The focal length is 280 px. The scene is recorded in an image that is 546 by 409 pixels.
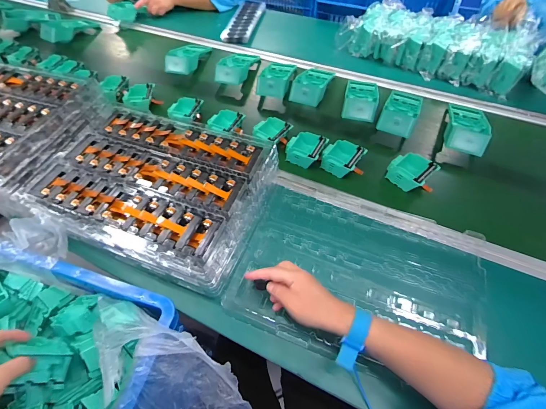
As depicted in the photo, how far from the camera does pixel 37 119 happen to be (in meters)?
0.544

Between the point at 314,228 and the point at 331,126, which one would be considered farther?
the point at 331,126

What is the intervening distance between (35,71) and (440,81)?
41.83 inches

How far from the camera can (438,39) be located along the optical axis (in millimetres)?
819

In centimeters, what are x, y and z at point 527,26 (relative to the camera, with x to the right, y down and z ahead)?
(74.6, -52.0, 82.5)

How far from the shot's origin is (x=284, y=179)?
0.600 m

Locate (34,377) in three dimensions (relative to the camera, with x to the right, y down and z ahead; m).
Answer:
(-0.313, 0.227, 0.371)

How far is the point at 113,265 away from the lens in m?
0.520

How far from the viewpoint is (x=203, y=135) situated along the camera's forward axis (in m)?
0.548

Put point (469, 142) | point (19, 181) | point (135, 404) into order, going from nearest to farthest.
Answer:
point (135, 404)
point (19, 181)
point (469, 142)

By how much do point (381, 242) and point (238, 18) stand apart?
3.220 feet

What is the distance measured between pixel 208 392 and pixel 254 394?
35.7 cm

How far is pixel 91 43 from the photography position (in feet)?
3.507

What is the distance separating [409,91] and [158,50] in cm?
94.7

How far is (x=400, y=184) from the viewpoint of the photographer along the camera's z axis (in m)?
0.595

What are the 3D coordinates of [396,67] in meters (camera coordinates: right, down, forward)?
(0.391, -0.432, 0.890)

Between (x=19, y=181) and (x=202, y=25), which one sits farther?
(x=202, y=25)

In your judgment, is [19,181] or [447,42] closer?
[19,181]

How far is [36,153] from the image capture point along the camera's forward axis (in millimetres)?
512

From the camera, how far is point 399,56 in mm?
864

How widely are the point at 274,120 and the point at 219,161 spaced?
0.788ft

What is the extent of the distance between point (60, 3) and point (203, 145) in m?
1.195

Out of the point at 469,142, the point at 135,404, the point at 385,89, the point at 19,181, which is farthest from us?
the point at 385,89
